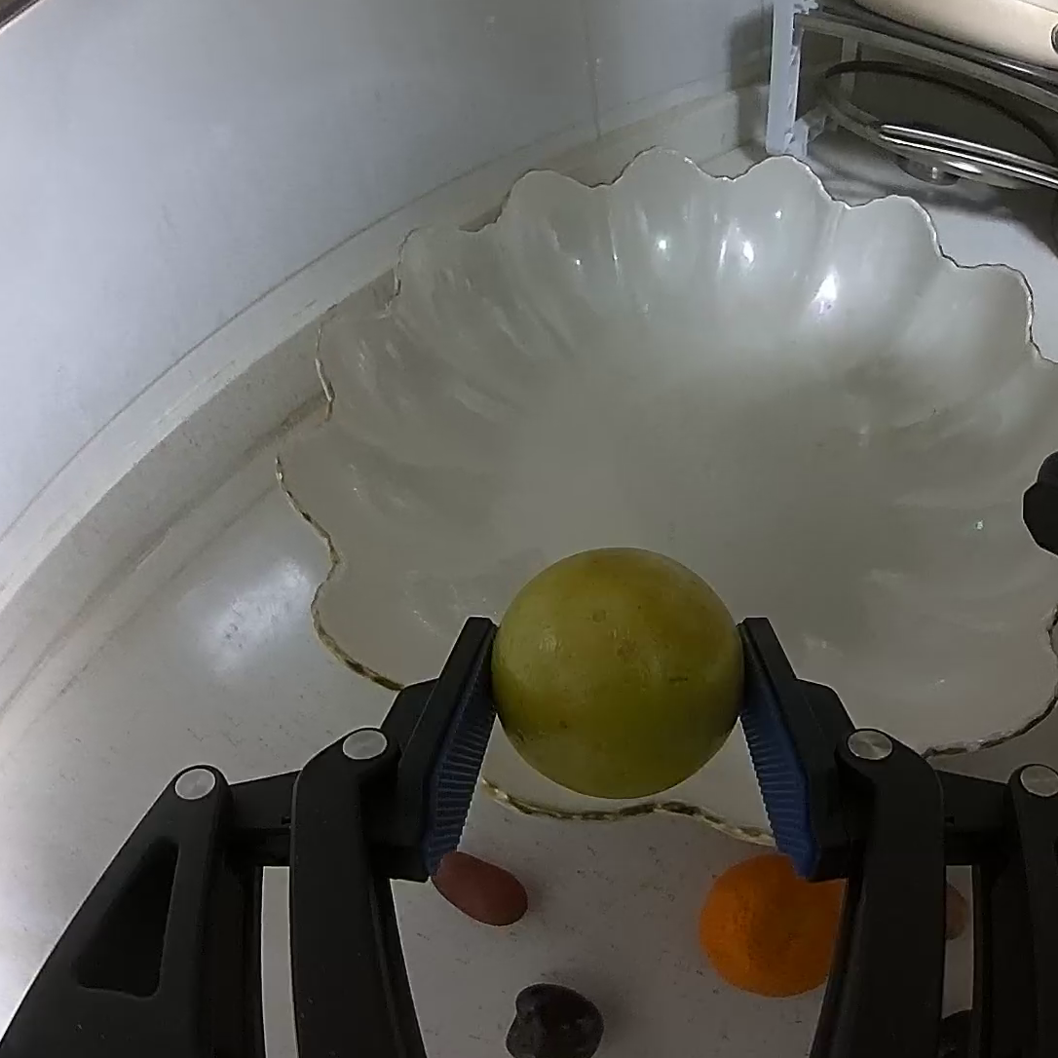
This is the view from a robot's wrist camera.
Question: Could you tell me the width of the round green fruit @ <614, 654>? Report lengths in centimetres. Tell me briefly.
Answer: Measured across, the round green fruit @ <614, 654> comes to 4.3cm.

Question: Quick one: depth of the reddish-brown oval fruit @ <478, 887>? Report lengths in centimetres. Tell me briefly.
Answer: Seen from the camera, the reddish-brown oval fruit @ <478, 887> lies at a depth of 14.3cm.

